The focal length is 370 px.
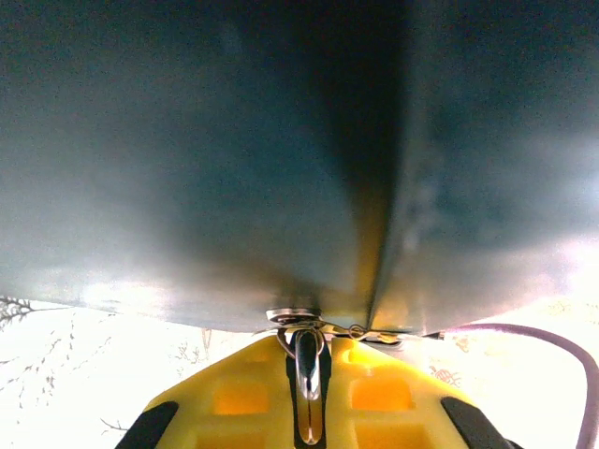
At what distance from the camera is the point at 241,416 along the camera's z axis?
6.0cm

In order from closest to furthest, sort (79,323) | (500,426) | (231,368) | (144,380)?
(231,368)
(79,323)
(144,380)
(500,426)

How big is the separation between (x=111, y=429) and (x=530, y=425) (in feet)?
1.991

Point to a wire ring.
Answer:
[355, 331]

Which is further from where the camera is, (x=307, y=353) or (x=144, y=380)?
(x=144, y=380)

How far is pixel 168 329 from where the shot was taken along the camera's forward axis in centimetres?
15.5

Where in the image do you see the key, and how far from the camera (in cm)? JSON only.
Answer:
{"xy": [308, 369], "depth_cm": 7.4}

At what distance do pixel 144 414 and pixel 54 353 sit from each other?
0.188 feet

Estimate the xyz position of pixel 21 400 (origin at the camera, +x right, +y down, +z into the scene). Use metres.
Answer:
(-0.072, 0.045, 0.092)

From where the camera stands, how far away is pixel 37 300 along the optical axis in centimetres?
9.2

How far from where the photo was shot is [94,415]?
0.391 ft

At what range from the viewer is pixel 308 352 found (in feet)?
0.253

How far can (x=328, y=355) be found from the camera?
0.265 ft

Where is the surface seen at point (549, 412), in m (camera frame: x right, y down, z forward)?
(0.361, 0.273, 0.527)

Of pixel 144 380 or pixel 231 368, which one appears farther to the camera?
pixel 144 380

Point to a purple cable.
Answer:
(550, 336)

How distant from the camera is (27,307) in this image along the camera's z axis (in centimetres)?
9.0

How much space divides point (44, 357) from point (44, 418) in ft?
0.061

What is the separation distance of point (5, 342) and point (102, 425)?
56 mm

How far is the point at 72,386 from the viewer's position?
10.8cm
